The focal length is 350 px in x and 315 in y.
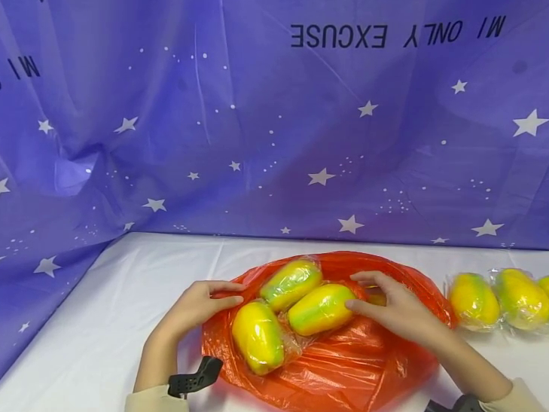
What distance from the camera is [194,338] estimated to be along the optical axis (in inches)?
21.09

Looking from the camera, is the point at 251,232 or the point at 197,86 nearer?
the point at 197,86

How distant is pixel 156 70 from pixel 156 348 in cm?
42.2

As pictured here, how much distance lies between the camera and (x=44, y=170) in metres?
0.485

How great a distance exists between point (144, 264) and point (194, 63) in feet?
1.365

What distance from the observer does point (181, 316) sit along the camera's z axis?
458 millimetres

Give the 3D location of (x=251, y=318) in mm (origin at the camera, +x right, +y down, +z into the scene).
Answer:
(-33, 178, 495)

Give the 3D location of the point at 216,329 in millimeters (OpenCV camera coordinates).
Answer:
(-80, 190, 486)

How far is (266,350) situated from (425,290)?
25.3 cm

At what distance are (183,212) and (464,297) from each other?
0.527 meters

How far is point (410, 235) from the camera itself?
2.169 ft

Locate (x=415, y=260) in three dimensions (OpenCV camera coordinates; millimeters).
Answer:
(267, 114, 651)

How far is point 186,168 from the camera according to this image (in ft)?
2.044

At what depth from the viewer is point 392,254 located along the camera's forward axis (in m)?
0.670

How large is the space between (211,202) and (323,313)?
0.308 metres

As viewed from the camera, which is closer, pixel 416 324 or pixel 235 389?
pixel 416 324

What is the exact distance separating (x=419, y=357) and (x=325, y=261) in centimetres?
21.3

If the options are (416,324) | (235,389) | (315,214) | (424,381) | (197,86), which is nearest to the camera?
(416,324)

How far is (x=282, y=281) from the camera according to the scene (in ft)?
1.790

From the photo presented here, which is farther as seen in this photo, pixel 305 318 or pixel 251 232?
pixel 251 232

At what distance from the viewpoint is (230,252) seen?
70.8 cm

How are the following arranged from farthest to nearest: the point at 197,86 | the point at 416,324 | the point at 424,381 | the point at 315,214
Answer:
the point at 315,214, the point at 197,86, the point at 424,381, the point at 416,324

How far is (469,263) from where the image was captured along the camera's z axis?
63.1 cm
